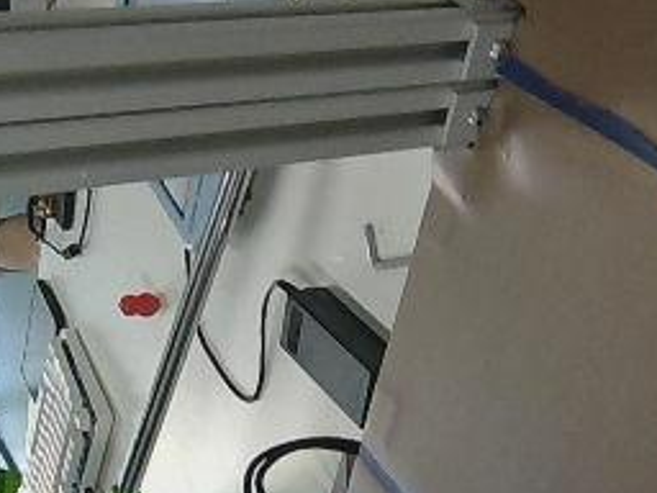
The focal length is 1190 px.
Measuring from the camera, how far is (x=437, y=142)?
1.768 ft

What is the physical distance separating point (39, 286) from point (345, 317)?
2.035 feet

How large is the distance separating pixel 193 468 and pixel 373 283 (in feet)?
1.14

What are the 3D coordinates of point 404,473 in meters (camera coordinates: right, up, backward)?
(0.041, -0.123, -0.646)

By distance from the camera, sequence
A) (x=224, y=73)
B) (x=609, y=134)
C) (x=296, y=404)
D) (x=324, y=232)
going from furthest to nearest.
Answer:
1. (x=296, y=404)
2. (x=324, y=232)
3. (x=609, y=134)
4. (x=224, y=73)

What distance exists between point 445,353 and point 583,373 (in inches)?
3.67

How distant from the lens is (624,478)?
51.2 centimetres

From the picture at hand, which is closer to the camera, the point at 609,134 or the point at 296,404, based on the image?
the point at 609,134

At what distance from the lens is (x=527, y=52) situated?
0.53 metres

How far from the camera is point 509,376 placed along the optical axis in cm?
56.5

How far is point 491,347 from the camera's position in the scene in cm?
57.3

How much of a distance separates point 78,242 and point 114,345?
121mm

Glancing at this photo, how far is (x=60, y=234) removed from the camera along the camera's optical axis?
1.24 meters

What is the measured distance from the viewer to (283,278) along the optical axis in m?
0.88

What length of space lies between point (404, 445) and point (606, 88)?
235 millimetres

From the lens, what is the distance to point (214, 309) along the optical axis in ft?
3.18

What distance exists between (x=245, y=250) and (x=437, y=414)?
33.2cm

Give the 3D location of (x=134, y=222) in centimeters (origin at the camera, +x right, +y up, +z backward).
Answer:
(-17.4, 2.2, -107.0)

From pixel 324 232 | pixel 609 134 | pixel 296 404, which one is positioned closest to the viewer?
pixel 609 134

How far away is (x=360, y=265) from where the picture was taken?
0.79 meters

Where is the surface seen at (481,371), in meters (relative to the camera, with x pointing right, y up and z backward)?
(0.073, -0.060, -0.582)
